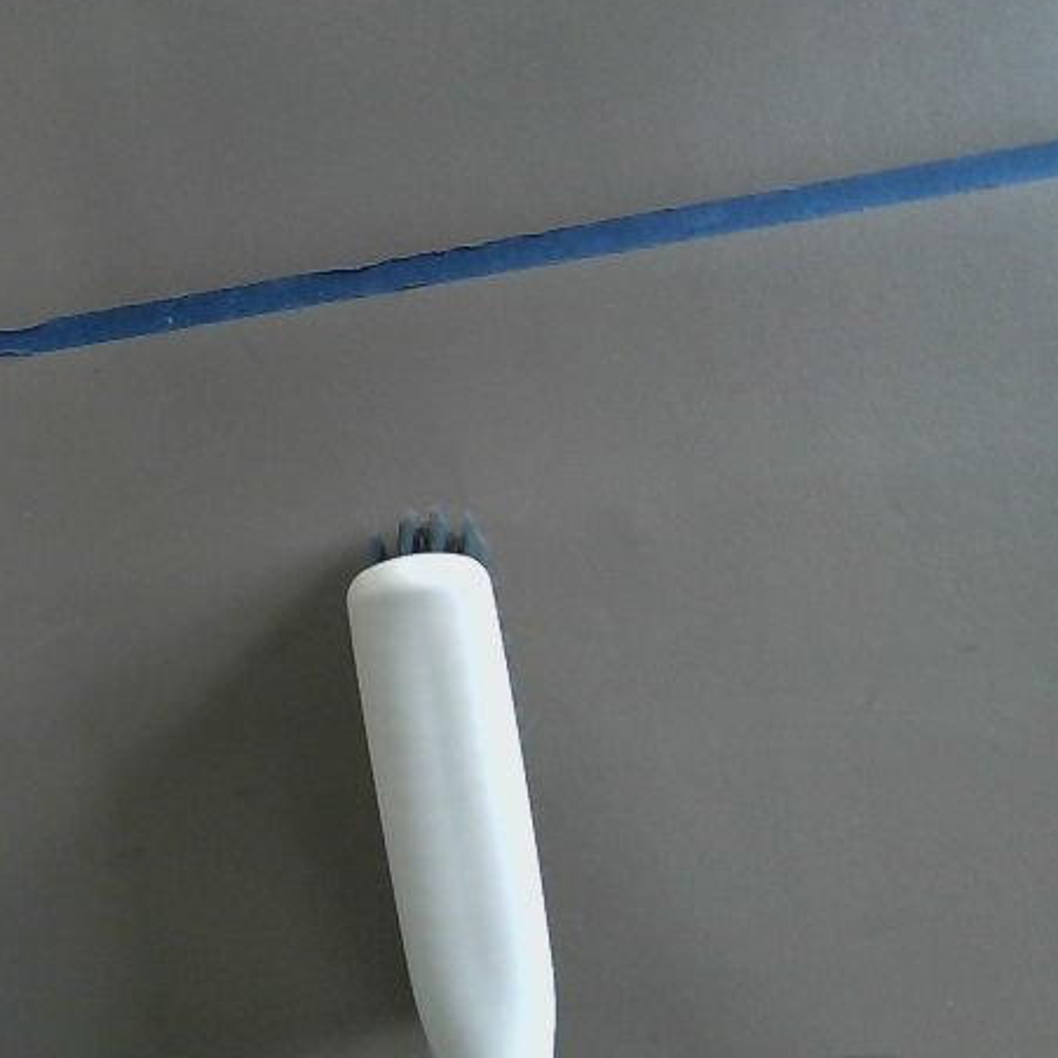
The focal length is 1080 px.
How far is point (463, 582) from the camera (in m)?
0.284
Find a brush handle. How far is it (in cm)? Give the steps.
Location: (428, 646)
Edges: (383, 822), (527, 798)
Apparent size = √((527 - 383)² + (822 - 798)²) = 146 px
True size ≈ 3.9 cm
Distance from the camera = focal length · true size / apparent size = 1080 · 3.9 / 146 = 28.8 cm
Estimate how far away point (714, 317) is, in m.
0.325
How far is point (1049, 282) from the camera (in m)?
0.315
